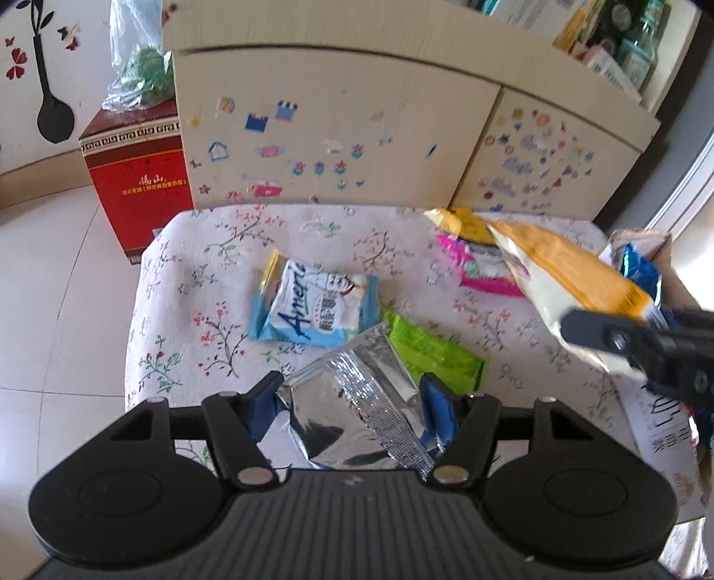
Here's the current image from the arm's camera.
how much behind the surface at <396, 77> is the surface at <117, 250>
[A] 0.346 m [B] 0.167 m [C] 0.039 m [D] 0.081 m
A
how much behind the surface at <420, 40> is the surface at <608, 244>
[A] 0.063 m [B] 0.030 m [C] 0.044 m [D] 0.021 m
C
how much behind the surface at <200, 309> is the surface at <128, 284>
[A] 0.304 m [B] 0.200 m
A
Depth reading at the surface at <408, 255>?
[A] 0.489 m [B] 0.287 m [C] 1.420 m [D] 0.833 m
B
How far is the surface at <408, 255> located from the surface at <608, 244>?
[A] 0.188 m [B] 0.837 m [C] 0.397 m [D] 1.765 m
A
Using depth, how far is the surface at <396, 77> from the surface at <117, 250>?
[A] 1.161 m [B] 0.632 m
B
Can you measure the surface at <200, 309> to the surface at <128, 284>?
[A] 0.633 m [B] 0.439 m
B
